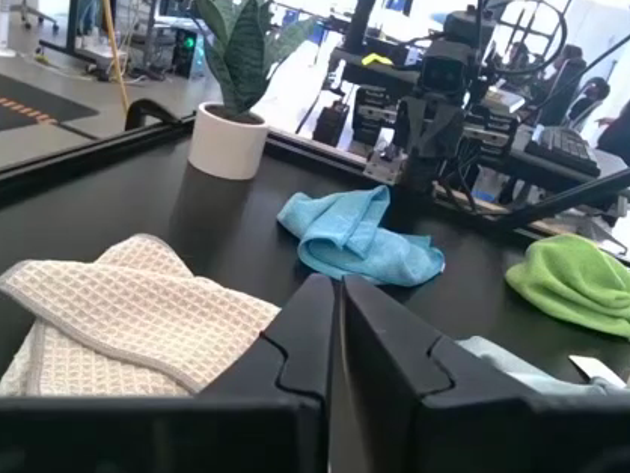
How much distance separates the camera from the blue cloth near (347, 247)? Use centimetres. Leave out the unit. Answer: 48.0
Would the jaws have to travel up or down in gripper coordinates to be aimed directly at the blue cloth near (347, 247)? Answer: down
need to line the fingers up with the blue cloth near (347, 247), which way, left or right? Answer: right
